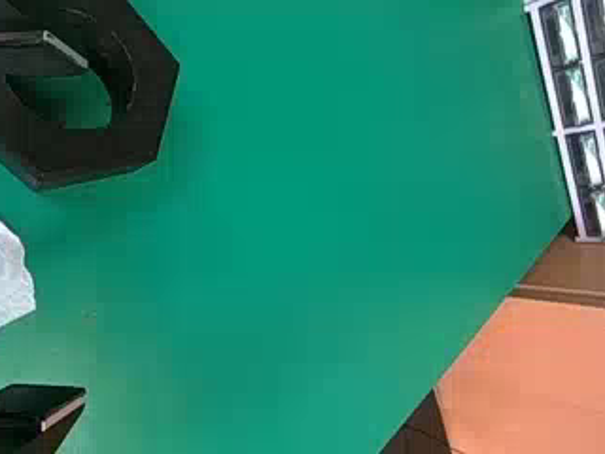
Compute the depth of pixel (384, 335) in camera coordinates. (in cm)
35.0 cm
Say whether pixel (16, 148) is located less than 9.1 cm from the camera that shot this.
no
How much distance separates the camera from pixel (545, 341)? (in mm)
541 mm
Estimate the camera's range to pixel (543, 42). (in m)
0.509 m
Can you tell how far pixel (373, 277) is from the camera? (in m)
0.344 m
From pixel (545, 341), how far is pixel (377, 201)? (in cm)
36.2 cm
